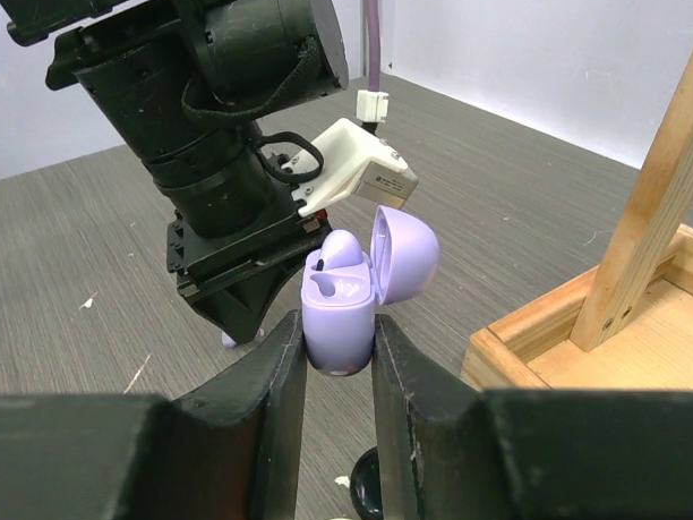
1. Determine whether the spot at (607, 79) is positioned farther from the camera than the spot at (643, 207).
Yep.
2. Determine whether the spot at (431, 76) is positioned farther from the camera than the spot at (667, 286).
Yep.
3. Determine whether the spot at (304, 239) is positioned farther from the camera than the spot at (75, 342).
Nope.
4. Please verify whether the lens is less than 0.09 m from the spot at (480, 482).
Yep.
